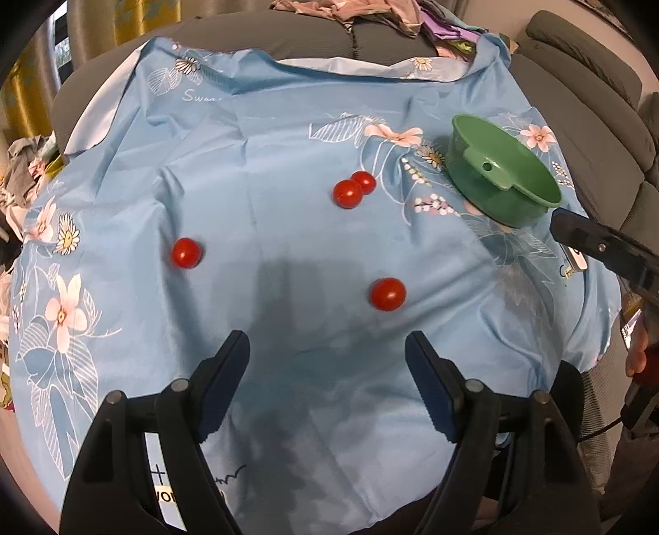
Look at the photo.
- How far should the jaws open to grab the red tomato @ column 349, row 194?
- 1.2 inches
- How far does the camera sit from the red tomato @ column 349, row 194?
- 9.7 inches
- For this image, determine the depth of the blue cloth.
- 10.2 inches
- Let me know the depth of the green container.
- 8.8 inches
